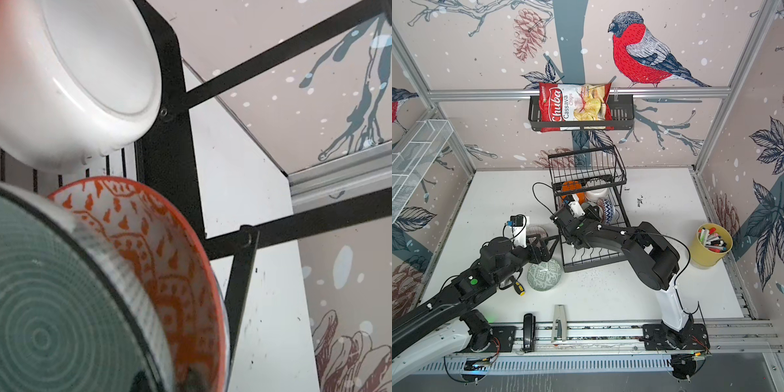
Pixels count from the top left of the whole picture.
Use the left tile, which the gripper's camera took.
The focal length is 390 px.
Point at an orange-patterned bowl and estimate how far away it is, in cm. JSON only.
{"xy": [155, 259], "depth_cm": 14.6}
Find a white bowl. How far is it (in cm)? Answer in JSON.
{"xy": [72, 48], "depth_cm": 17.6}
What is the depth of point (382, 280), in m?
0.575
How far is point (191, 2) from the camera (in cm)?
44.5
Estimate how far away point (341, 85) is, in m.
0.543
